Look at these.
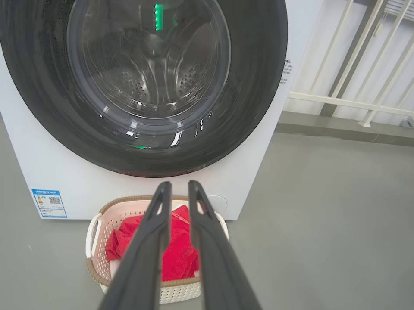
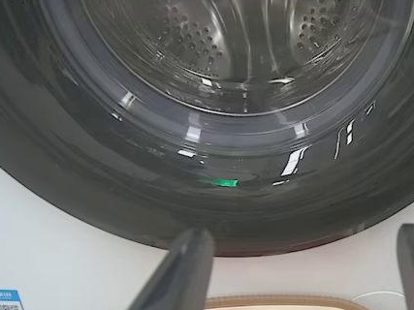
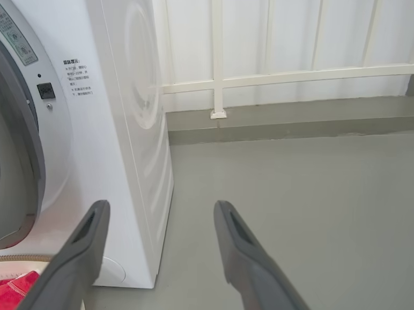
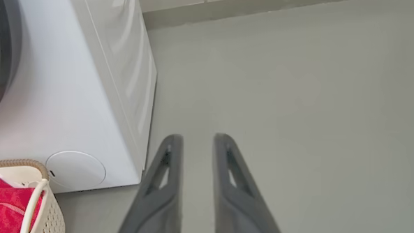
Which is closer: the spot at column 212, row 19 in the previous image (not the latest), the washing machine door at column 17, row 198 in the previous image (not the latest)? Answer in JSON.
{"answer": "washing machine door at column 17, row 198 in the previous image (not the latest)"}
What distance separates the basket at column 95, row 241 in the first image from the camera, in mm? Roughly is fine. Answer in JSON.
{"answer_mm": 405}
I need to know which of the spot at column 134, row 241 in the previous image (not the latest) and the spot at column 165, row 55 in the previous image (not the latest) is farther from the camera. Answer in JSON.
{"answer": "spot at column 165, row 55 in the previous image (not the latest)"}
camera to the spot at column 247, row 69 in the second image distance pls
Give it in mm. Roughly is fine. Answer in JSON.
{"answer_mm": 423}
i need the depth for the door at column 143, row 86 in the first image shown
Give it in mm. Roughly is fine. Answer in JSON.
{"answer_mm": 413}
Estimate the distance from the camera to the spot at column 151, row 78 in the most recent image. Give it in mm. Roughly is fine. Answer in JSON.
{"answer_mm": 799}
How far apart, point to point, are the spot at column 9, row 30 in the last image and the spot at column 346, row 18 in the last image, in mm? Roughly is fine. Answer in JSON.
{"answer_mm": 916}
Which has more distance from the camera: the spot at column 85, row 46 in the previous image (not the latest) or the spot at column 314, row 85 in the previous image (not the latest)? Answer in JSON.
{"answer": "spot at column 314, row 85 in the previous image (not the latest)"}
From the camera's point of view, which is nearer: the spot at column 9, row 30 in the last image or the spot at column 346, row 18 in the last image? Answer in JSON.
{"answer": "spot at column 9, row 30 in the last image"}
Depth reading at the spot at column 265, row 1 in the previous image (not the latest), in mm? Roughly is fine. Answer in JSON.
{"answer_mm": 1026}
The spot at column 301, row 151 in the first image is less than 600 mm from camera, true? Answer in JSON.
{"answer": false}
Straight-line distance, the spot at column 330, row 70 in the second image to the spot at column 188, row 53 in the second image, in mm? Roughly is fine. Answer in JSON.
{"answer_mm": 124}
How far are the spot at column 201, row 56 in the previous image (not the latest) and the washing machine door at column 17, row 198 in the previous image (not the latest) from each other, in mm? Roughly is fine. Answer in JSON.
{"answer_mm": 900}
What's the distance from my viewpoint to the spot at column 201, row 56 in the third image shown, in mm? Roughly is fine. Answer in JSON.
{"answer_mm": 1076}
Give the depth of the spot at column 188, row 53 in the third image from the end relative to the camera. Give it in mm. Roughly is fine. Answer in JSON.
{"answer_mm": 424}
